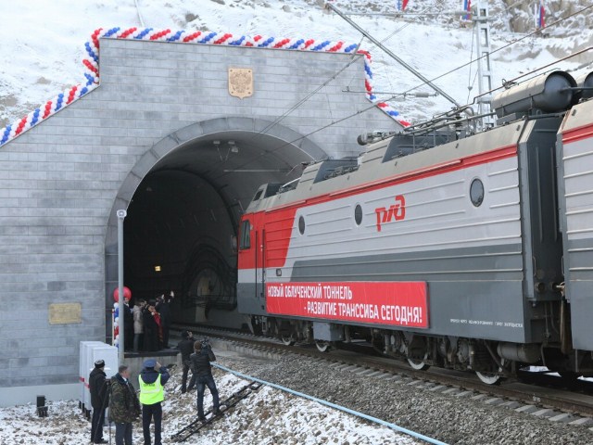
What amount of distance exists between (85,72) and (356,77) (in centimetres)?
785

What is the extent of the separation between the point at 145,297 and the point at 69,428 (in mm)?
26284

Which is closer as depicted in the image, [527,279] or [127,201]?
[527,279]

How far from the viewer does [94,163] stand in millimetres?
21969

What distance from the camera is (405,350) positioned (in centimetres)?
1494

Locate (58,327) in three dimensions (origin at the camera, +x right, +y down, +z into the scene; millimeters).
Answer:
(-6248, 2765, 21297)

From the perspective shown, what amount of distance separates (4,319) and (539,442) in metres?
15.7

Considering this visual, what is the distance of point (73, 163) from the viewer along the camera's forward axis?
21.8 m

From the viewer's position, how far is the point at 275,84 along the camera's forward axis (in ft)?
77.2

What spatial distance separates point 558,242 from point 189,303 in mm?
28026

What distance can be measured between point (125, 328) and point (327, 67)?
9565 millimetres

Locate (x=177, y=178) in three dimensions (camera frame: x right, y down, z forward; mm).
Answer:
(-4947, -1829, 33656)

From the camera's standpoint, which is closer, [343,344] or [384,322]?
[384,322]

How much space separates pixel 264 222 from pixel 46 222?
576cm

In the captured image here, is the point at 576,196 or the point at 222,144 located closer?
the point at 576,196

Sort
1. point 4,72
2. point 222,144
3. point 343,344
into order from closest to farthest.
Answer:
1. point 343,344
2. point 222,144
3. point 4,72

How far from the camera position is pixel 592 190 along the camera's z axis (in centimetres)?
948

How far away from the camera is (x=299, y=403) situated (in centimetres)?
1322

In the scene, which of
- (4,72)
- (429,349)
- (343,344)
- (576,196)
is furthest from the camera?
(4,72)

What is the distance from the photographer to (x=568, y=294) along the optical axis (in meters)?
9.97

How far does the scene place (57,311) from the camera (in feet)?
70.1

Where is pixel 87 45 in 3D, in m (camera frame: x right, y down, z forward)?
(-5.64, -4.77, 21.88)

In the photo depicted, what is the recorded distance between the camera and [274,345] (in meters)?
21.8
